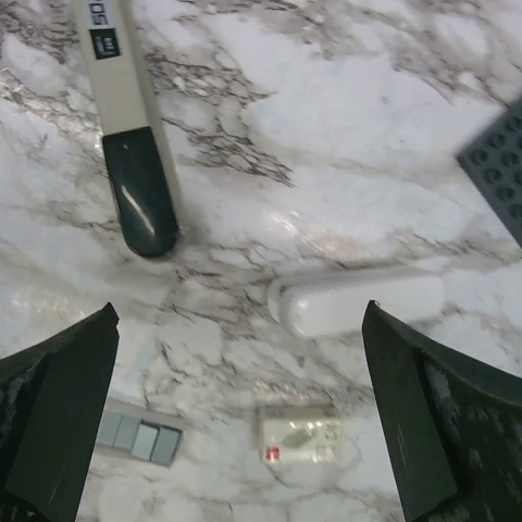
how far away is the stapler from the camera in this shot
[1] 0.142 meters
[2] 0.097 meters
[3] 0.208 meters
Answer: 3
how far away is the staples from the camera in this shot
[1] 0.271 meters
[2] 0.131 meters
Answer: 1
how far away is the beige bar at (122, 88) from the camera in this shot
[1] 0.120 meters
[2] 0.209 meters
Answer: 2
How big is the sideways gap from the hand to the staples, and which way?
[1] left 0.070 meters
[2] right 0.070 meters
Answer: 1
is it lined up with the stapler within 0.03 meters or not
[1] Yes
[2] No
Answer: 2
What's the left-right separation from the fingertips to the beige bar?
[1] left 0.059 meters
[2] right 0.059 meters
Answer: 1
